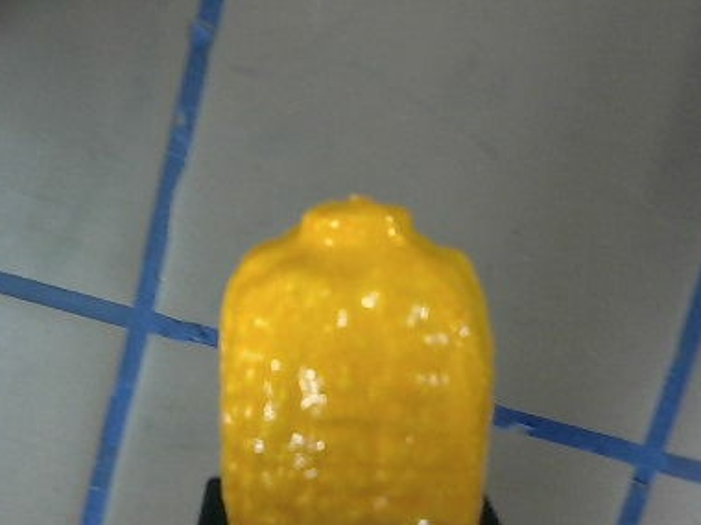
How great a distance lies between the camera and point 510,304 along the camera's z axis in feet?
1.258

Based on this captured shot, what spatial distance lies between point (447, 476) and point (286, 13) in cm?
26.5

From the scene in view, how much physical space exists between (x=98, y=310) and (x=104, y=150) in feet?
0.240

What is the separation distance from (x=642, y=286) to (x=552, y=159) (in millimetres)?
69

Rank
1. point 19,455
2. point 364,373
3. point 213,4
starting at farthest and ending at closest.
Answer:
point 19,455, point 213,4, point 364,373

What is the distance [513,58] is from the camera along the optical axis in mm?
361

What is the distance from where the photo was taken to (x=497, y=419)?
0.395m

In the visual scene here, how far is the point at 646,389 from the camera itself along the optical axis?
39.3 cm

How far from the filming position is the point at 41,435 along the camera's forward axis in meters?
0.392

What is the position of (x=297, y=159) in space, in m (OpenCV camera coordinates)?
(-0.023, -0.045, 0.369)

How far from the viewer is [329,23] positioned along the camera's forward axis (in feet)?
1.171

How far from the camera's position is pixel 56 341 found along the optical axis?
1.258ft

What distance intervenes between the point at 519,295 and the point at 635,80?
0.104m

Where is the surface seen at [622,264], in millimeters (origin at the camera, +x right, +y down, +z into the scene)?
(117, 0, 381)

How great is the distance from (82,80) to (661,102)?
0.811 ft

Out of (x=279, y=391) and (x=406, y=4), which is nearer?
(x=279, y=391)

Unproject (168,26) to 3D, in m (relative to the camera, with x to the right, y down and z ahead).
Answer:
(-0.078, -0.101, 0.356)

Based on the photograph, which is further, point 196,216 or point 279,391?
point 196,216

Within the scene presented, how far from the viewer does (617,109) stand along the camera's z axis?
0.367 m

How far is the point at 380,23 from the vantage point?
1.173 feet

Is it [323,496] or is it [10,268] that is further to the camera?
[10,268]

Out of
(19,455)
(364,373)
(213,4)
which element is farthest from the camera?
(19,455)

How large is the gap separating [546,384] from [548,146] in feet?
0.348
